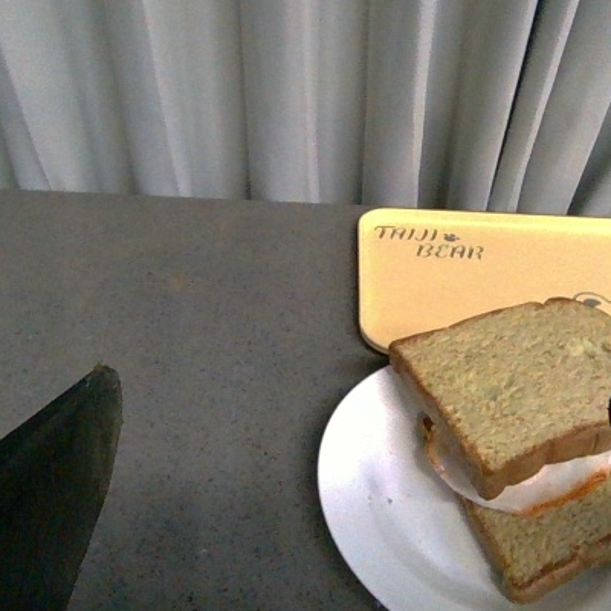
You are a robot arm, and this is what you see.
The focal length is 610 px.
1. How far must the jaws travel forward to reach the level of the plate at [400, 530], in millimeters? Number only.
143
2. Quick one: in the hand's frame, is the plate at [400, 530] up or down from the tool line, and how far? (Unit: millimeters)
234 down
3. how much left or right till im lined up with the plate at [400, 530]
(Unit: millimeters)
45 to the right
